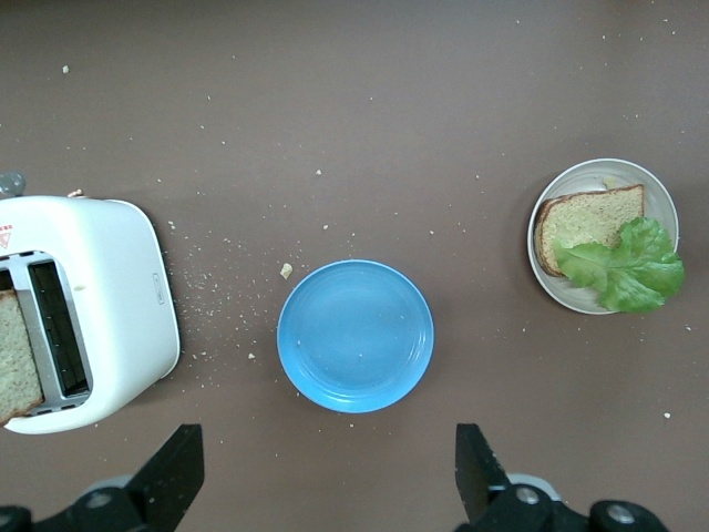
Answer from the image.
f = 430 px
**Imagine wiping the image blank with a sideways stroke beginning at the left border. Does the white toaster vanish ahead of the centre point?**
yes

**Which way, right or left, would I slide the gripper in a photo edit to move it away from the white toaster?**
right

